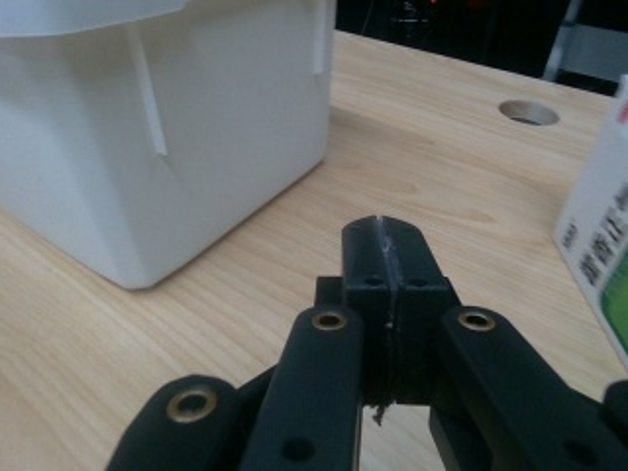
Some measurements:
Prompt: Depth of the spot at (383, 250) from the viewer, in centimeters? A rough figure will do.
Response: 9 cm

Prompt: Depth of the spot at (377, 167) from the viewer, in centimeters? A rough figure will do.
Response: 28 cm

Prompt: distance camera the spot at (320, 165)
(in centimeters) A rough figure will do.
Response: 28 cm

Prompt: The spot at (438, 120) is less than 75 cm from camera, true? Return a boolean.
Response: true

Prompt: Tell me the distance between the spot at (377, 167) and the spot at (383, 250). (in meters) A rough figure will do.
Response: 0.20 m

